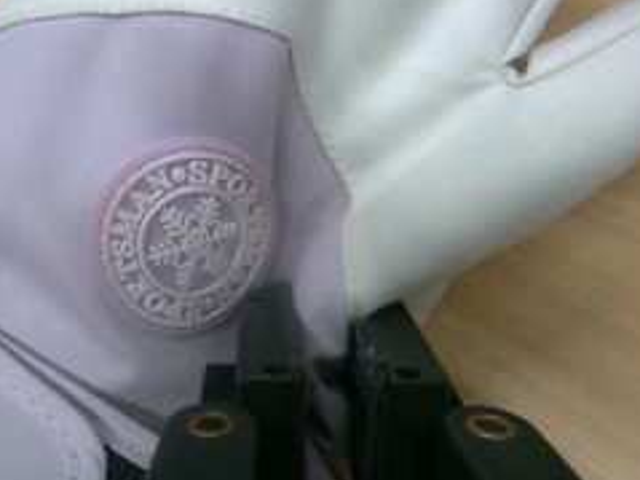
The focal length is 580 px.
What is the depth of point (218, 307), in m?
0.094
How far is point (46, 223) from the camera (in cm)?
8.5
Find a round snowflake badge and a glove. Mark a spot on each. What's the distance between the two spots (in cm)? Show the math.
Round snowflake badge: at (191, 207), depth ≈ 8.8 cm
Glove: at (194, 143), depth ≈ 8.5 cm
Difference in the image plane ≈ 0.9 cm
Depth difference = 8.8 - 8.5 = 0.3 cm
Straight-line distance = sqrt(difference in the image plane^2 + depth difference^2) = sqrt(0.9^2 + 0.3^2) = 0.9 cm
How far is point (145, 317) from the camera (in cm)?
9.1
